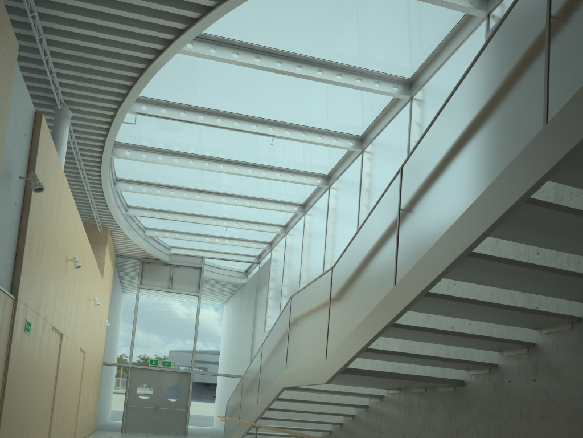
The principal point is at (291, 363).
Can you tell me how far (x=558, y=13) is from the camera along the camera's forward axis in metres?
2.40

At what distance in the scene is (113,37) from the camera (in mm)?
5692

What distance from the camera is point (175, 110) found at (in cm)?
793

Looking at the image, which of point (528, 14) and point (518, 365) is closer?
point (528, 14)

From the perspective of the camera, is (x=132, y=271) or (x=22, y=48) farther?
(x=132, y=271)

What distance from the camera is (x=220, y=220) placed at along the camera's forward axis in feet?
43.5

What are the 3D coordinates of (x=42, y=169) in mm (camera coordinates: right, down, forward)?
(-2841, -2224, 5529)

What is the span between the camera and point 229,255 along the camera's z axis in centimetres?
1673

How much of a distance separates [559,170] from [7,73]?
4327mm

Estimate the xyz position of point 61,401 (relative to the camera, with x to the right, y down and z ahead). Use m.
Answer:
(-3.98, 0.65, 8.37)

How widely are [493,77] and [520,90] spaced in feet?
1.05

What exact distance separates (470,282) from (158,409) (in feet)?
44.5

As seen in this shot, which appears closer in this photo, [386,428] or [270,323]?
[386,428]

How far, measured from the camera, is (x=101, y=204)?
1113 centimetres

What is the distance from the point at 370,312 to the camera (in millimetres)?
4094

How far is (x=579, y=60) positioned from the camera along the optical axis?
7.38 ft

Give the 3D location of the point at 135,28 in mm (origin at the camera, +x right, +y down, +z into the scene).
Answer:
(-1787, -3832, 5530)

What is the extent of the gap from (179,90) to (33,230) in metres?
3.63

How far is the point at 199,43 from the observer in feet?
20.9

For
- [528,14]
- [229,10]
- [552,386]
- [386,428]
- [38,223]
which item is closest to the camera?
[528,14]

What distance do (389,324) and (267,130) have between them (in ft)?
19.8

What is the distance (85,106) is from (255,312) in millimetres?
9841

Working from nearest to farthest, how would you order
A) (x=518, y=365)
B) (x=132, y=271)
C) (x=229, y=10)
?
(x=518, y=365), (x=229, y=10), (x=132, y=271)
